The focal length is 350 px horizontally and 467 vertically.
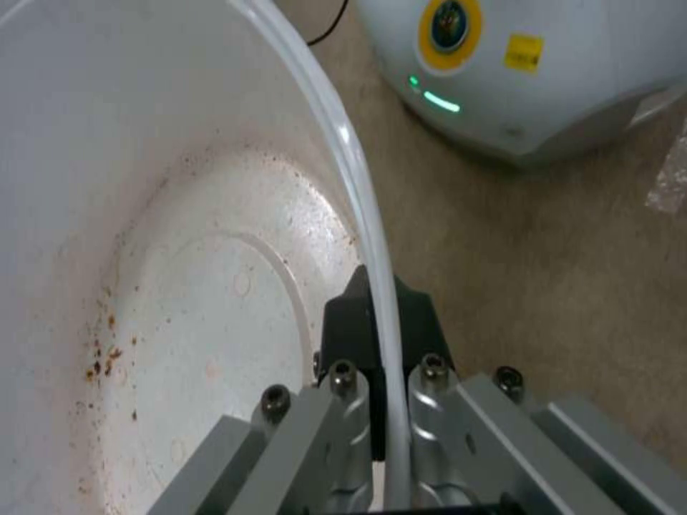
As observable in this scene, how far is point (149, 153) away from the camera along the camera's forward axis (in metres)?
0.19

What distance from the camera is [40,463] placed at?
18.0cm

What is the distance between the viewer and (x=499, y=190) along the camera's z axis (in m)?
0.66

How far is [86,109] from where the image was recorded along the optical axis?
0.17 m

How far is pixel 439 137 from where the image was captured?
714 mm

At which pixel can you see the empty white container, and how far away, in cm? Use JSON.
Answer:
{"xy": [164, 236], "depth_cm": 20.2}

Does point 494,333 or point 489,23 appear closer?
point 489,23

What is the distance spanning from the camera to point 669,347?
21.26 inches

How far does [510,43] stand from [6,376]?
53.0 centimetres

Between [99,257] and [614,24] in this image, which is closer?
[99,257]

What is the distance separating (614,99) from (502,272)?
27.7 centimetres

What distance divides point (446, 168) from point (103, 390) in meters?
0.64

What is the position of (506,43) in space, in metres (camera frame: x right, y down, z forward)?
(0.207, -0.205, 0.444)

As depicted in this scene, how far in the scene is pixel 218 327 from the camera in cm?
18.6

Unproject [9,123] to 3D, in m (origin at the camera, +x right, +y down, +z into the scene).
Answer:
(-0.149, -0.045, 0.153)

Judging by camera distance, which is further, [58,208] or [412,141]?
[412,141]

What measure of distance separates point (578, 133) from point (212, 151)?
1.697 feet

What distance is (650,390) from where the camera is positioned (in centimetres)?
55.6
